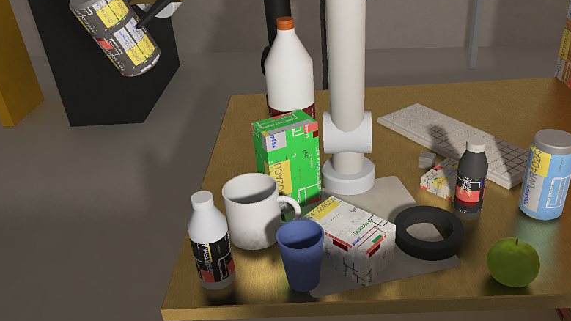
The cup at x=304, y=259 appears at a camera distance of 66 cm.
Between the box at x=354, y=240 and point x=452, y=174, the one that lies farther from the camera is point x=452, y=174.
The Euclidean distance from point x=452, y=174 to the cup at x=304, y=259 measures 38 cm.
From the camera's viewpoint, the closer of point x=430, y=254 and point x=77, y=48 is point x=430, y=254.
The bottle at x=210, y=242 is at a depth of 68 cm.
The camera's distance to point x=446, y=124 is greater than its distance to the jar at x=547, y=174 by 33 cm.
